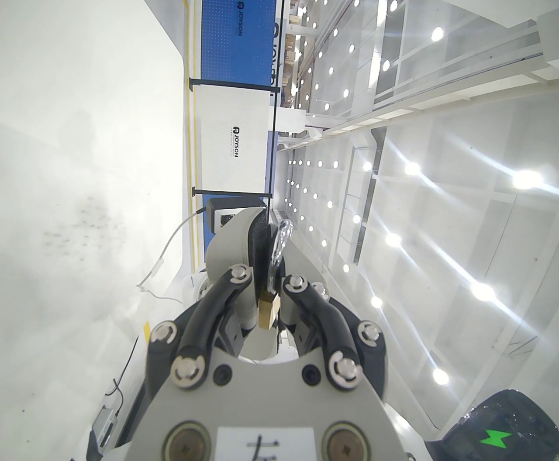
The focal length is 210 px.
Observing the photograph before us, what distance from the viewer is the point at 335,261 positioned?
23.584ft

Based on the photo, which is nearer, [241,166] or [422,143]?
[241,166]

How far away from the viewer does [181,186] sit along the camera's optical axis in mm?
590

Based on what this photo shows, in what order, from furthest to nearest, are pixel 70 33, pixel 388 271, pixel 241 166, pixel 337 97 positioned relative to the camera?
pixel 337 97 > pixel 388 271 > pixel 241 166 > pixel 70 33

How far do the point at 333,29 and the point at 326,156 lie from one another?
12.526ft

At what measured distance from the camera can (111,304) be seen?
0.300m

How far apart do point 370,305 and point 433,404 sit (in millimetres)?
2629

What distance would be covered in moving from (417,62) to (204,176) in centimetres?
479.2

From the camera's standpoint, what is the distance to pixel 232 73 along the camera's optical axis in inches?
101.87

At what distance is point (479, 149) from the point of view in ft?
11.466

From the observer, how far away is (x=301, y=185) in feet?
28.074

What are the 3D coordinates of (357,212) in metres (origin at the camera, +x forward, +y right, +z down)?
(6.133, 2.535, -0.524)

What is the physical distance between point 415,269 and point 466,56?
4.242 m

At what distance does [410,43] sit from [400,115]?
1370 mm

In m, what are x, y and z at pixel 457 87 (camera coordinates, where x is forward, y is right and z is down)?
(3.214, 3.117, -2.412)

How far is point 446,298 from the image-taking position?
13.959ft

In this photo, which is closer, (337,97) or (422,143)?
(422,143)

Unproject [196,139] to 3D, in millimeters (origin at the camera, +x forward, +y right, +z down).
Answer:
(2856, -1043, -1269)

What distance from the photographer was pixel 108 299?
0.292 m

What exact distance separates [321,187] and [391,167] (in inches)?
106.02

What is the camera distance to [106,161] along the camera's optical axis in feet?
0.877

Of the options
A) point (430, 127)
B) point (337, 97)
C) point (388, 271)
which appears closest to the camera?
point (430, 127)
